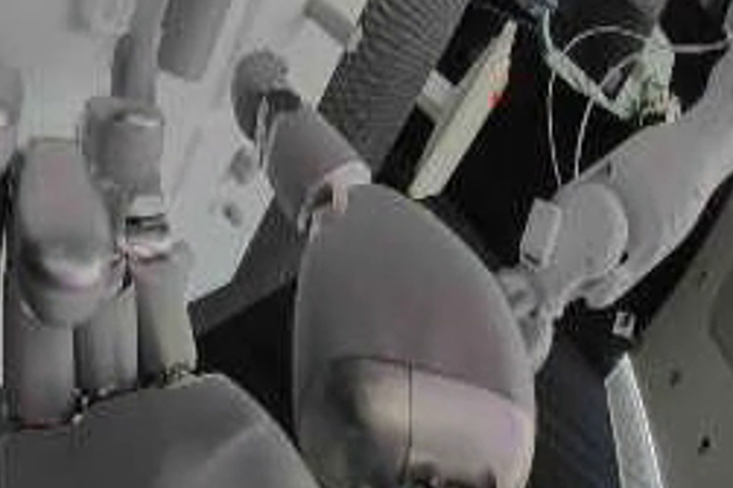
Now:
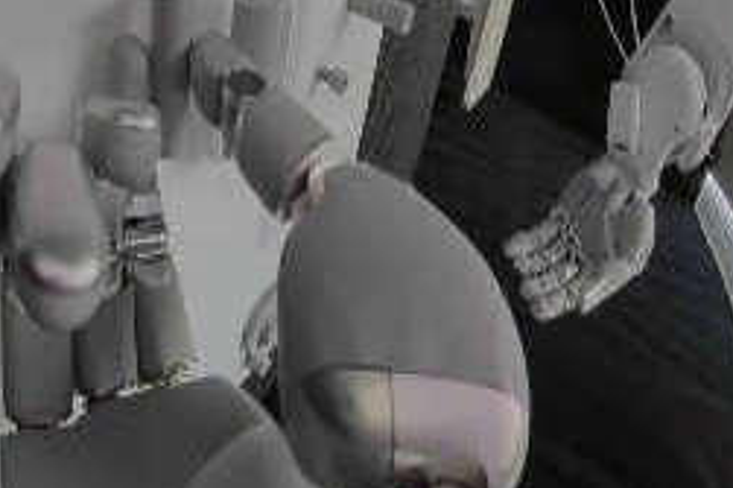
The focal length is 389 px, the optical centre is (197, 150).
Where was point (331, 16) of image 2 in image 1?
[289, 8]
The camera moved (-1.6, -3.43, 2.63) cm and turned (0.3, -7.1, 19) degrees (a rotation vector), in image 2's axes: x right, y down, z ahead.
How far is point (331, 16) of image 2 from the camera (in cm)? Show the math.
In image 1: (289, 8)
Lens distortion: too large to triangulate
Estimated depth ≈ 23.6 cm
